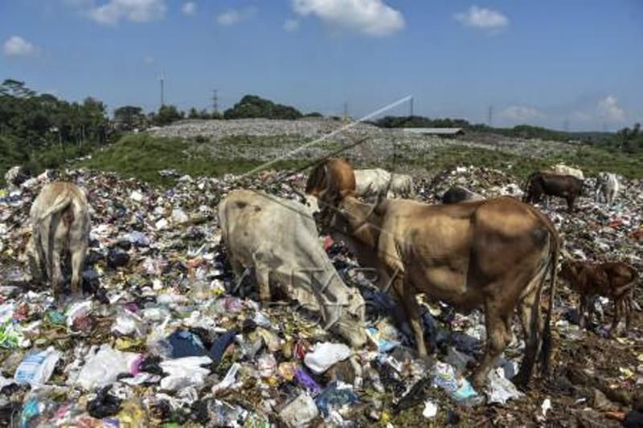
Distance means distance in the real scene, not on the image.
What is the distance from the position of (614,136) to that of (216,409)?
58305mm

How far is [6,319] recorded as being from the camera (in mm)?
6555

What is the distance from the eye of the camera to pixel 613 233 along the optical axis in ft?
43.1

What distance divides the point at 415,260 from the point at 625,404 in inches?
86.1

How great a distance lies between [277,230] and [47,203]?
2638mm

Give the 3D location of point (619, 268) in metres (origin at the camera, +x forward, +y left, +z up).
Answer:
(7.64, -3.46, -0.64)

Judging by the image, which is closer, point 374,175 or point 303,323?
point 303,323

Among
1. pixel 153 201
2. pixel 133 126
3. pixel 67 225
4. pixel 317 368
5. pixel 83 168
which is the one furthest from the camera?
pixel 133 126

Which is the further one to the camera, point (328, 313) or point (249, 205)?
point (249, 205)

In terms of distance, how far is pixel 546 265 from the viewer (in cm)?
568

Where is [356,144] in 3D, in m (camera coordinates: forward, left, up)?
(6.62, -0.35, 0.70)

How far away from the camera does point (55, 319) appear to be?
6453 millimetres

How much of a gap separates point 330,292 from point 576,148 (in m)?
36.3

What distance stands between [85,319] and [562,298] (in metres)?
5.90

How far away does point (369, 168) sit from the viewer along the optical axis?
510 inches

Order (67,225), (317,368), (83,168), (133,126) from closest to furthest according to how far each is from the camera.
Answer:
1. (317,368)
2. (67,225)
3. (83,168)
4. (133,126)

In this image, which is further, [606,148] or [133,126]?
[133,126]

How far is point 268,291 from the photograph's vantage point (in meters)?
6.96

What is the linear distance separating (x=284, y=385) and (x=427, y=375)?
130 cm

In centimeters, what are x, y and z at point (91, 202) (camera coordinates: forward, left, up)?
(1275, 447, 22)

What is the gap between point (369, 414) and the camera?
5270 millimetres

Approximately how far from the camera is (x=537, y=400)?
5.75 metres

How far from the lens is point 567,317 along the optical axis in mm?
8008
